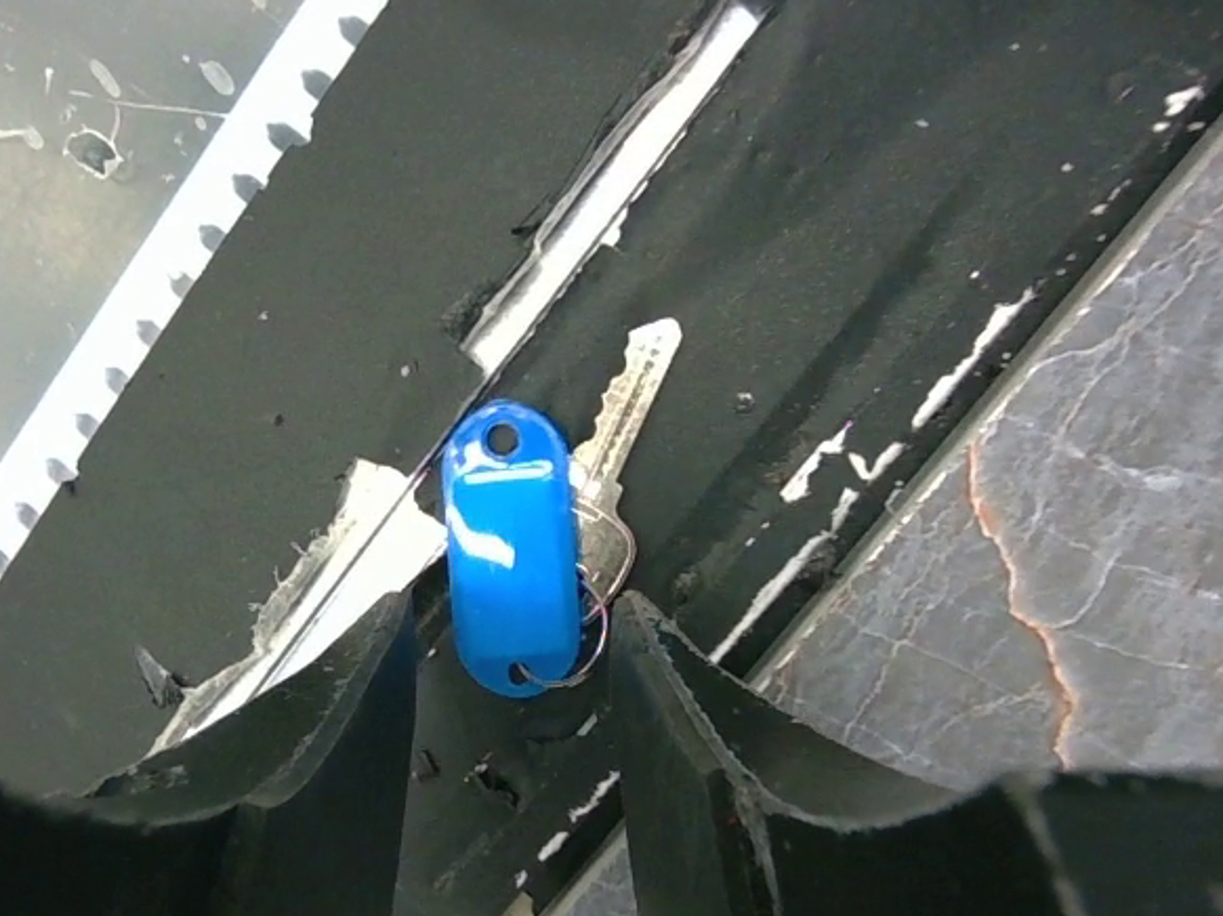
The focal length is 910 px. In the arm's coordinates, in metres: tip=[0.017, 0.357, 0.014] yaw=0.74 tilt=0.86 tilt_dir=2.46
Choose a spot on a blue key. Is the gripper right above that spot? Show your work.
Blue key: pixel (503, 467)
Going straight down, the gripper lands at: (511, 609)
Offset right in the image ≈ 0.000 m
Offset up in the image ≈ 0.023 m
Image right, in the arm's axes = (cos(yaw), sin(yaw)) = (cos(0.74), sin(0.74)) = (0.738, 0.674)
Image up, in the arm's axes = (-sin(yaw), cos(yaw)) = (-0.674, 0.738)
Move = offset right × image right + offset up × image up = 0.000 × (0.738, 0.674) + 0.023 × (-0.674, 0.738) = (-0.016, 0.017) m
New position = tip + move = (0.017, 0.357) + (-0.016, 0.017) = (0.001, 0.374) m
Distance to move = √((-0.016)² + 0.017²) = 0.023 m
Lined up (within 0.02 m)? 0.023 ≥ 0.02, so no
